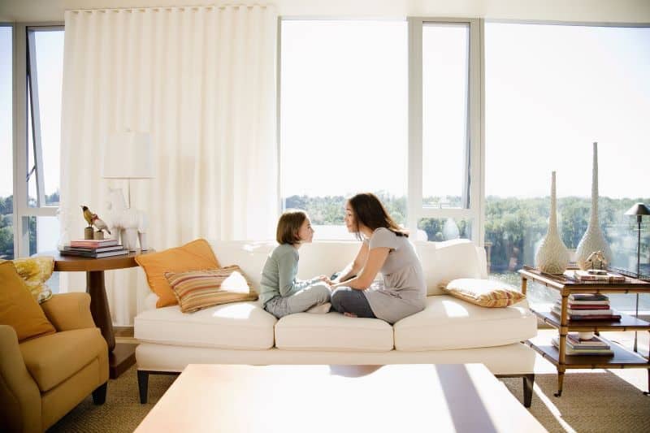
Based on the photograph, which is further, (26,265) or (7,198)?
(7,198)

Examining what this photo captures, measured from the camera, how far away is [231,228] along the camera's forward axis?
3857 mm

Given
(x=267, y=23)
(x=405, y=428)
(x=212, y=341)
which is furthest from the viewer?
(x=267, y=23)

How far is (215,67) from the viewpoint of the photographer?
3.84 metres

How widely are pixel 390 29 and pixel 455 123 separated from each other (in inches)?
40.9

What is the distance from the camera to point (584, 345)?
106 inches

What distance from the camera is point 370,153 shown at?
4.06 m

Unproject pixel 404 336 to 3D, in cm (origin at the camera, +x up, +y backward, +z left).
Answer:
(-66, -244, -43)

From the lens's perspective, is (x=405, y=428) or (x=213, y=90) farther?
(x=213, y=90)

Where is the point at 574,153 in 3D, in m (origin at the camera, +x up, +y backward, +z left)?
(0.57, -4.05, -2.25)

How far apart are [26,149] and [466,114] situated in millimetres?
4036

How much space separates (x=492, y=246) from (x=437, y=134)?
3.73 feet

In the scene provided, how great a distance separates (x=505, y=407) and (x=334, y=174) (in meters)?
2.79

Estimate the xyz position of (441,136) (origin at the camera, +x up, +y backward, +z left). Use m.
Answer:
(0.72, -4.02, -1.05)

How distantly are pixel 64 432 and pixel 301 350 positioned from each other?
1.20 meters

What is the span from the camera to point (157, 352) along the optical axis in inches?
98.7

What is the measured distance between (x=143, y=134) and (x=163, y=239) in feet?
3.47

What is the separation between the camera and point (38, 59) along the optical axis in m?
4.13

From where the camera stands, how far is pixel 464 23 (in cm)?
399

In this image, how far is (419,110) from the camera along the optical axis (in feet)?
13.1

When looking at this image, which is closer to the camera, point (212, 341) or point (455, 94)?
point (212, 341)

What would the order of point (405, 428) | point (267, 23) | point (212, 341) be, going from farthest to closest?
point (267, 23), point (212, 341), point (405, 428)

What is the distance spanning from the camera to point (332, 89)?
407 centimetres
